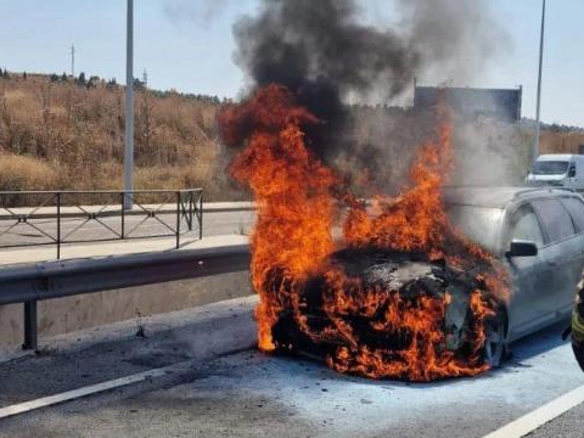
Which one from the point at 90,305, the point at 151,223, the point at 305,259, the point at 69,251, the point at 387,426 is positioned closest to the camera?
the point at 387,426

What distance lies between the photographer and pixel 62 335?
7.10 metres

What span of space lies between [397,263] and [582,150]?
34887mm

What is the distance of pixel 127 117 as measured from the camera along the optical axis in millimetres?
23021

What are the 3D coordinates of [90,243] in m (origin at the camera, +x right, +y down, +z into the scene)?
(-3.88, 0.48, 15.45)

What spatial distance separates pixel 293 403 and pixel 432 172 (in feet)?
10.7

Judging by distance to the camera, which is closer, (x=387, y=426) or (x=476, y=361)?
(x=387, y=426)

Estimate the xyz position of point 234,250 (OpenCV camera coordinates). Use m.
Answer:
(-0.58, 0.31, 8.07)

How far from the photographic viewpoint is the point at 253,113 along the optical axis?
8213 millimetres

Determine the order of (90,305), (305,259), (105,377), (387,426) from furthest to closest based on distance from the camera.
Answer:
(90,305), (305,259), (105,377), (387,426)

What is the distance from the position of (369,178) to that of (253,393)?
3.68 meters

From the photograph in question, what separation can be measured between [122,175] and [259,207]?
77.3 ft

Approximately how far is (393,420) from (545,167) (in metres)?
30.1

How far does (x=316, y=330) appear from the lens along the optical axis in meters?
6.20

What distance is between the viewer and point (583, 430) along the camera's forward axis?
485 cm

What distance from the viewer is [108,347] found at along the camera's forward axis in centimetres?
667

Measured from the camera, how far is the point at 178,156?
3545cm

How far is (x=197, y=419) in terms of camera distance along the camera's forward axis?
4.95m

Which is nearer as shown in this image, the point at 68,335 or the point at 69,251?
the point at 68,335

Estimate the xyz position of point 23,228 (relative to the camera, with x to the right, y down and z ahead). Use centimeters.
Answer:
(-587, 20, 1757)

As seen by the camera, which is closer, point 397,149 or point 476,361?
point 476,361

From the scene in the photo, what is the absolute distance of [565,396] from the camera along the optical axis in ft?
18.3

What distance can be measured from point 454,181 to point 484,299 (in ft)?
13.3
